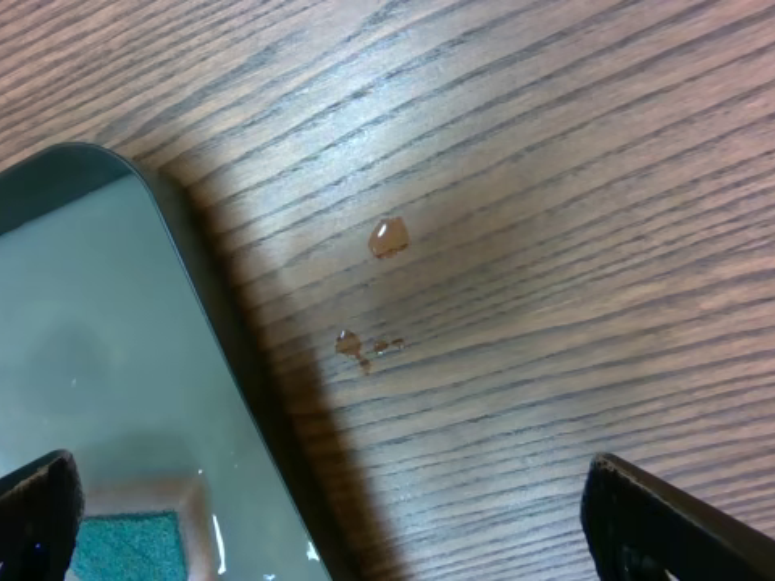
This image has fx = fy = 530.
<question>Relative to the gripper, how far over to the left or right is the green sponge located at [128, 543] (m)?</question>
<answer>left by 0.075</answer>
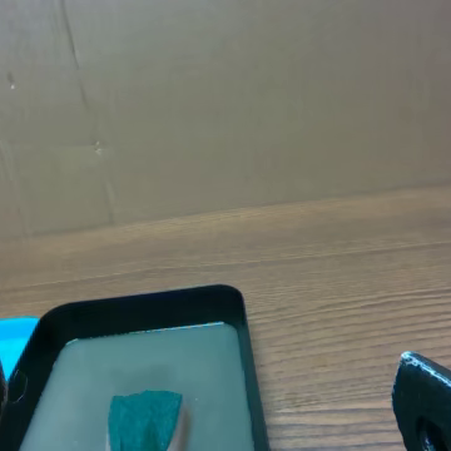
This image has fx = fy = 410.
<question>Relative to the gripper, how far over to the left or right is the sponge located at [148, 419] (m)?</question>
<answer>left by 0.032</answer>
